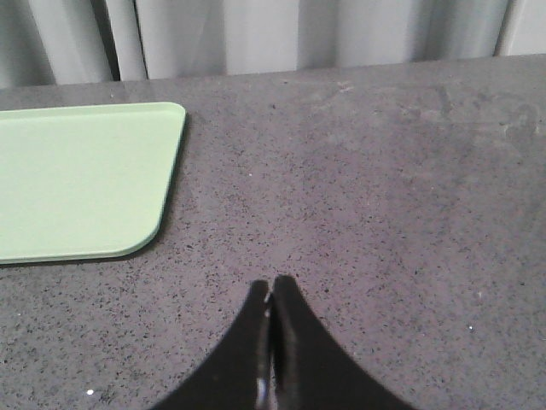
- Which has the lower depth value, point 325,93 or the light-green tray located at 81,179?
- the light-green tray located at 81,179
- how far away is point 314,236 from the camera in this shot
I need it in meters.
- 0.370 m
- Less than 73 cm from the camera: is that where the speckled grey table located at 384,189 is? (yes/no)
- yes
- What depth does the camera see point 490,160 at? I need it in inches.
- 17.3 in
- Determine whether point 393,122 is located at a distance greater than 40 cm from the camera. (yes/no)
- yes
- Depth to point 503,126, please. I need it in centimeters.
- 48.7 cm
